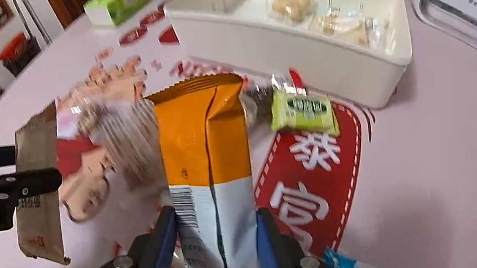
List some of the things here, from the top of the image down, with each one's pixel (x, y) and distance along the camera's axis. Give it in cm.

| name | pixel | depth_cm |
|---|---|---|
| clear plastic wrapper | [351, 26] | 31.2 |
| clear plastic wrapper | [262, 95] | 28.4 |
| green snack packet | [291, 110] | 25.9 |
| clear plastic wrapper | [98, 136] | 26.6 |
| brown and white packet | [39, 226] | 16.3 |

